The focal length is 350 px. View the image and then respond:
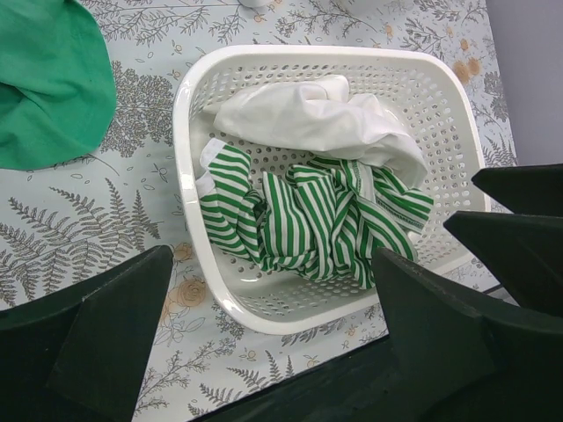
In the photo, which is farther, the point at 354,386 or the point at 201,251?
the point at 354,386

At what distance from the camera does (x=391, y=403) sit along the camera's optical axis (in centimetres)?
42.5

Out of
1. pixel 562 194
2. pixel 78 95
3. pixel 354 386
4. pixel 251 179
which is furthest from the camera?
pixel 354 386

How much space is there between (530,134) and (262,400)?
639mm

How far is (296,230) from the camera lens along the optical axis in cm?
28.3

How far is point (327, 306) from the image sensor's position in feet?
0.997

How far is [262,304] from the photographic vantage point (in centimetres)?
32.0

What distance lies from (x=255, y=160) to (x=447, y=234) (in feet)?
0.779

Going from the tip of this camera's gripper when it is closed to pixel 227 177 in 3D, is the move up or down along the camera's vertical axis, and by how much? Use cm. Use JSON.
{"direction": "up", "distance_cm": 4.9}

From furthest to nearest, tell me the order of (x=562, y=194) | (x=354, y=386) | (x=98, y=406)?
(x=354, y=386) > (x=562, y=194) > (x=98, y=406)

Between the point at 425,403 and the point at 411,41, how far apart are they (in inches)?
21.04

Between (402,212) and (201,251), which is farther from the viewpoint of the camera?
(402,212)

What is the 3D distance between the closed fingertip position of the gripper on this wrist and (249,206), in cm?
14.5

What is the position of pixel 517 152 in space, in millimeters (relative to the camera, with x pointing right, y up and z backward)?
(457, 116, -641)

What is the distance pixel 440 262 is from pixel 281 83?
25.3cm

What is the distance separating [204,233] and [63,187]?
5.44 inches

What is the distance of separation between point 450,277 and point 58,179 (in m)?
0.500

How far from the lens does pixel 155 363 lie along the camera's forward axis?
1.015 feet

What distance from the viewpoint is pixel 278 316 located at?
289 millimetres

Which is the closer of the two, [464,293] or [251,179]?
[464,293]

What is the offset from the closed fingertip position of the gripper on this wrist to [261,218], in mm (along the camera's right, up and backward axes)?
(-10, 14, -153)

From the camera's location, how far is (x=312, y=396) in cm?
37.7

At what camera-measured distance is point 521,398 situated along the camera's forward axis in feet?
0.209

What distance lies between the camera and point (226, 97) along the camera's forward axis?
12.58 inches

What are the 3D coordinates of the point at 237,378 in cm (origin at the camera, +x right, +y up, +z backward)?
(-3.7, -16.3, -34.1)

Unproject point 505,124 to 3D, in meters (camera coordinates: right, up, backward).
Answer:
(0.403, 0.157, -0.596)

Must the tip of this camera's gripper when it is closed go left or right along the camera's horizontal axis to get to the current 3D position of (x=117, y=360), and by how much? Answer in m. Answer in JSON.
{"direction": "left", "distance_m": 0.045}
